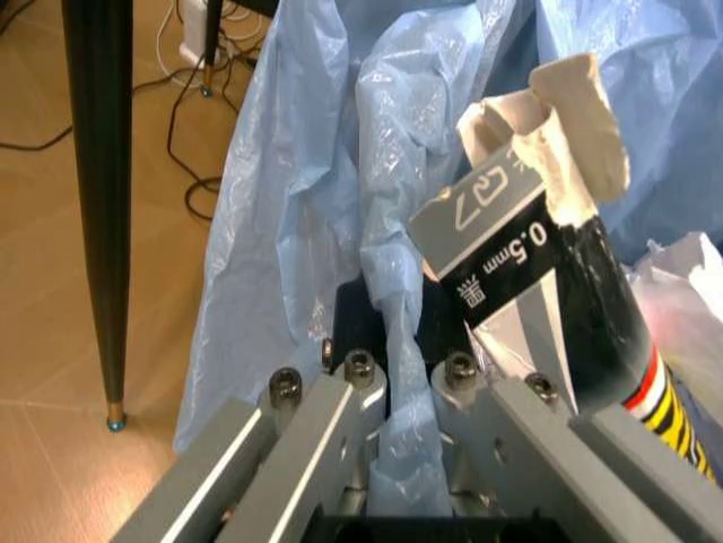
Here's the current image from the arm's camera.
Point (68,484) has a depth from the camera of 652 millimeters.
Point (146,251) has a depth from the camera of 862 millimeters.
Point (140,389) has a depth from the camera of 748 millimeters.
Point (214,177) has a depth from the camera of 1007 millimeters.
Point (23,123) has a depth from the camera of 883 millimeters.
